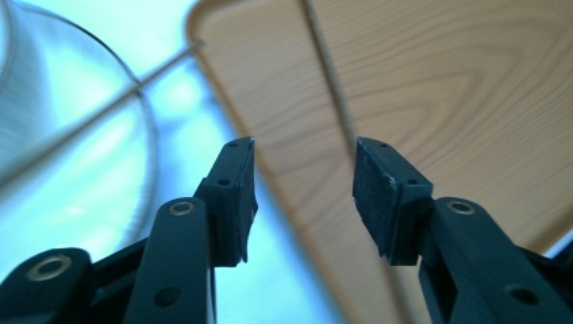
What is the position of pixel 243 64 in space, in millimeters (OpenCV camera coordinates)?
(-29, -67, 201)

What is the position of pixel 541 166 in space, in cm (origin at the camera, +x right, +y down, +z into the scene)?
(19.6, 0.3, 22.4)

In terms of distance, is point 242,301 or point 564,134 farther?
point 564,134

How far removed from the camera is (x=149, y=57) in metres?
0.193

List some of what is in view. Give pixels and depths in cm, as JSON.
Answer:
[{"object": "tray chopstick", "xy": [329, 66], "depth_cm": 21.3}]

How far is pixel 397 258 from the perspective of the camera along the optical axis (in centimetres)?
8.2

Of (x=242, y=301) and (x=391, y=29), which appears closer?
(x=242, y=301)

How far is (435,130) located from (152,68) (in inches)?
7.98

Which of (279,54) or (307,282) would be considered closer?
(307,282)

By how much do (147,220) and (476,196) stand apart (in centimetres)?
21.7

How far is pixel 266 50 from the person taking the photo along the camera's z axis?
20.7 cm

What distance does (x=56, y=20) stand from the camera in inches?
7.30

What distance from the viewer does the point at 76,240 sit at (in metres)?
0.152

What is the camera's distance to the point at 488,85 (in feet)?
0.771

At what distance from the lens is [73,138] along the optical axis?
16.6 cm

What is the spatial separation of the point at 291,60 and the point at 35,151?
0.164 m

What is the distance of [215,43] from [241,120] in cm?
5.9

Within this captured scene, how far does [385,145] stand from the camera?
0.101 m
